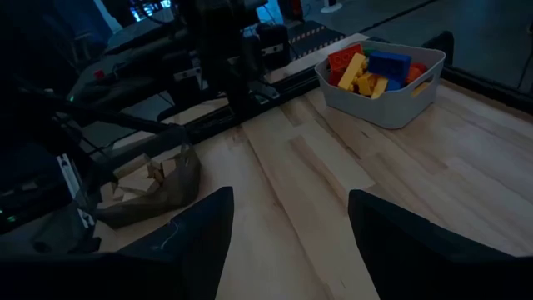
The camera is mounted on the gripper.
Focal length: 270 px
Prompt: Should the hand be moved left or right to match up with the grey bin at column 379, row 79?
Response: Hmm, right.

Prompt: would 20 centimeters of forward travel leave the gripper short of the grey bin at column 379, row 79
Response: Yes

